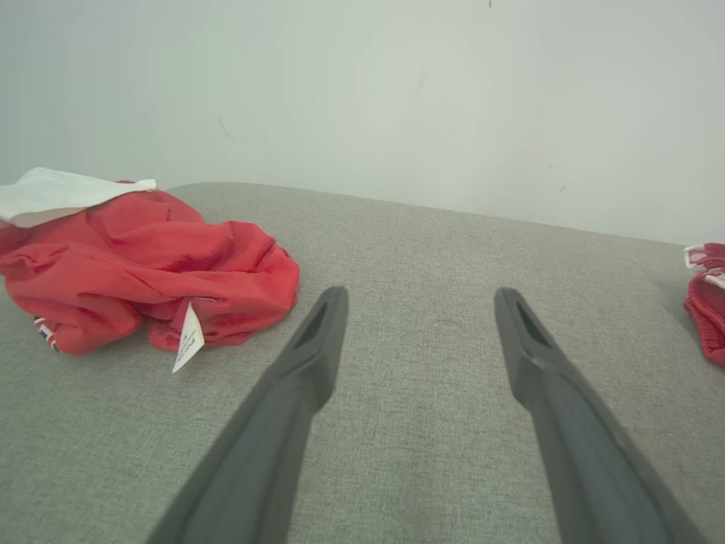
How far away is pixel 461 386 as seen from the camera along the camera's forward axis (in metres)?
0.222

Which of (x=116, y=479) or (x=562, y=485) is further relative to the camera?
(x=116, y=479)

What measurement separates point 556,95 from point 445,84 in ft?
0.569

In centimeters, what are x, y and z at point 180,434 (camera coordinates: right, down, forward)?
(-9.7, 8.7, 20.3)

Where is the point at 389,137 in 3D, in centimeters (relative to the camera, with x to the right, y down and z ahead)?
(4.6, -22.5, 62.2)

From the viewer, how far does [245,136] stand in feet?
2.175

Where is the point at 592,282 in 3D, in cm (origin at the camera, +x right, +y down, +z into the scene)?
(21.6, 1.0, 32.0)

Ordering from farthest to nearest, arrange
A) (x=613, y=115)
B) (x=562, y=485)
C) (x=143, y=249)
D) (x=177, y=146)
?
(x=177, y=146)
(x=613, y=115)
(x=143, y=249)
(x=562, y=485)

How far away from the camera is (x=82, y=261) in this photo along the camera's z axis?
216mm

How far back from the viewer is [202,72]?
62.4 centimetres

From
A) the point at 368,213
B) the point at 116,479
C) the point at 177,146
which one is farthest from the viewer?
the point at 177,146

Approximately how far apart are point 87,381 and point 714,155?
0.845 meters

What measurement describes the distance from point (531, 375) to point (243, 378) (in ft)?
0.635

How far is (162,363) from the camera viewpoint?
23.9cm

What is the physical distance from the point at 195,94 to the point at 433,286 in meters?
0.564

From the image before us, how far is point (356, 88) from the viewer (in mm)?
595

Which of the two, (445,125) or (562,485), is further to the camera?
(445,125)

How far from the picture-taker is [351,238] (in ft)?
1.229

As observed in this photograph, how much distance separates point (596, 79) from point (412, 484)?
2.040 feet

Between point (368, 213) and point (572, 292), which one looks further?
point (368, 213)

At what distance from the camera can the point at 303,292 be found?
29.7 centimetres

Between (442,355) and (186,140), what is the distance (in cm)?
64.0

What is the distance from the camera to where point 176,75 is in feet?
2.082
